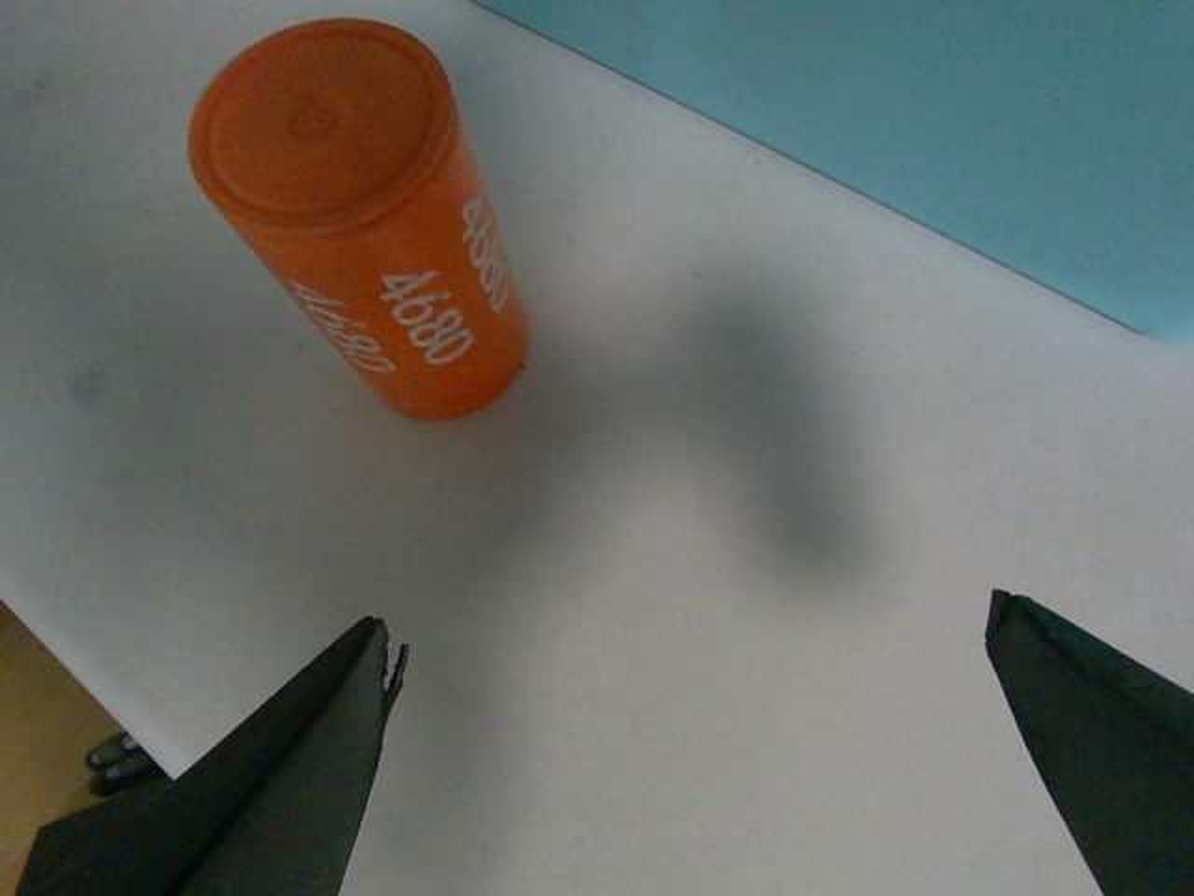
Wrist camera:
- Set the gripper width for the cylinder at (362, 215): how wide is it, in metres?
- 0.043 m
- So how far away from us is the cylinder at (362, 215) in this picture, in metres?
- 0.119 m
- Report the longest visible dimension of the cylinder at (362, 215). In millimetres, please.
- 88 mm
